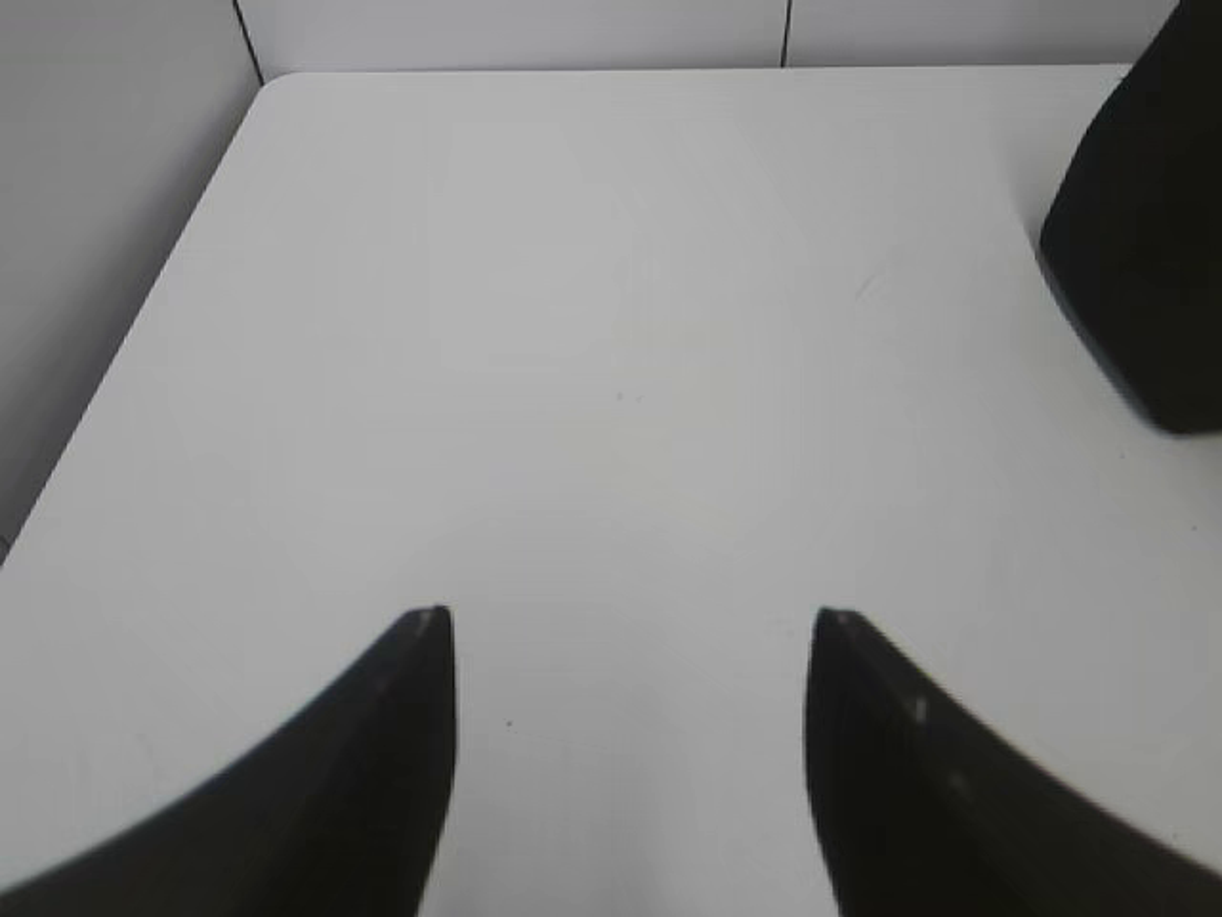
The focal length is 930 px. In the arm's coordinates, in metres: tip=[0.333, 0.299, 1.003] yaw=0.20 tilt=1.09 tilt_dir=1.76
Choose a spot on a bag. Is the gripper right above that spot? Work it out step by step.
Bag: pixel (1146, 249)
Spot straight below the gripper: below the image
Gap right in the image ≈ 0.240 m
Gap up in the image ≈ 0.297 m
Image right, in the arm's axes = (cos(yaw), sin(yaw)) = (cos(0.20), sin(0.20)) = (0.980, 0.199)
Image up, in the arm's axes = (-sin(yaw), cos(yaw)) = (-0.199, 0.980)
Move = gap right × image right + gap up × image up = 0.240 × (0.980, 0.199) + 0.297 × (-0.199, 0.980) = (0.176, 0.339) m
Goal = tip + move = (0.333, 0.299) + (0.176, 0.339) = (0.509, 0.638) m
Distance to move = √(0.176² + 0.339²) = 0.382 m
Lined up (within 0.02 m)? 0.382 ≥ 0.02, so no
